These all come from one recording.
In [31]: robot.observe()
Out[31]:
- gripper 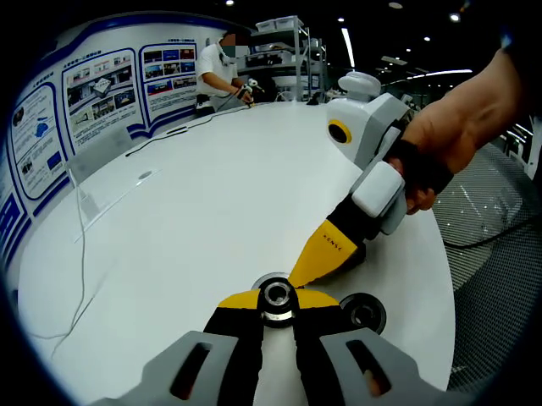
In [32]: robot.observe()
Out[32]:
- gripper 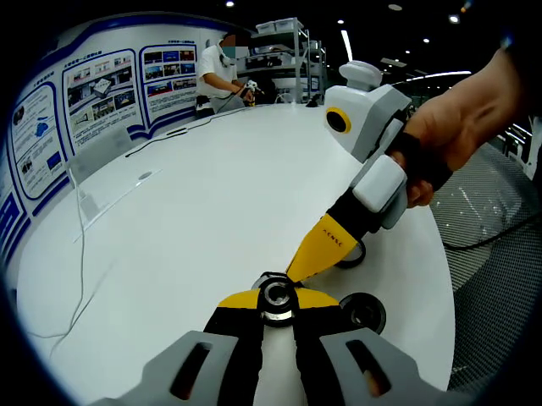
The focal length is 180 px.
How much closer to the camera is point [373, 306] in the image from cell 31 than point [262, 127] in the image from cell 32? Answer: 51.6 centimetres.
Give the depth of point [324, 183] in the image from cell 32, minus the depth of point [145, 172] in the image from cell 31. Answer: -10.4 centimetres.
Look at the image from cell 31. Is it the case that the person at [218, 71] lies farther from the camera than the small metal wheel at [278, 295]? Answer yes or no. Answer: Yes.
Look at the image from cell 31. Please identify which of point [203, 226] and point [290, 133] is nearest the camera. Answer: Point [203, 226].
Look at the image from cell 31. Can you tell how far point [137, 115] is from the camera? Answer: Approximately 143.7 centimetres.
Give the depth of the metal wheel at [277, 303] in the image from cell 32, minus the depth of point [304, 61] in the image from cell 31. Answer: -193.3 centimetres.
